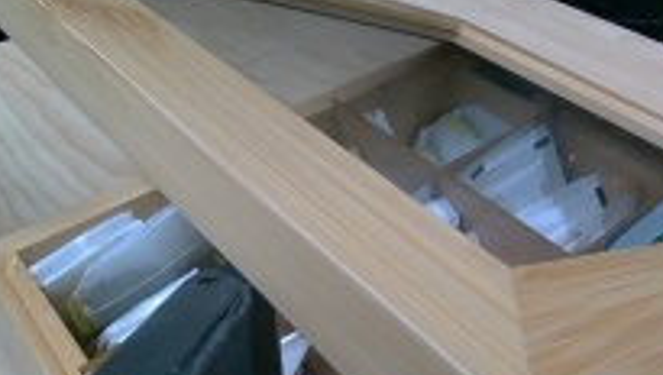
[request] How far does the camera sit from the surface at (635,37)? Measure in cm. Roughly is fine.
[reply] The surface at (635,37) sits about 49 cm away.
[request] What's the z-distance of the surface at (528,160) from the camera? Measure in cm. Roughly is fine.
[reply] Maybe 29 cm.
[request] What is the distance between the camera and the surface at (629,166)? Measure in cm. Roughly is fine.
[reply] That's 28 cm.
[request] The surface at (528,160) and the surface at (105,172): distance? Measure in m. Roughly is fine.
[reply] approx 0.25 m
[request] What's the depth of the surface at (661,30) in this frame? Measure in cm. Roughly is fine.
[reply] 168 cm from the camera.
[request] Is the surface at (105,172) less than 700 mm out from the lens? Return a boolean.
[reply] true
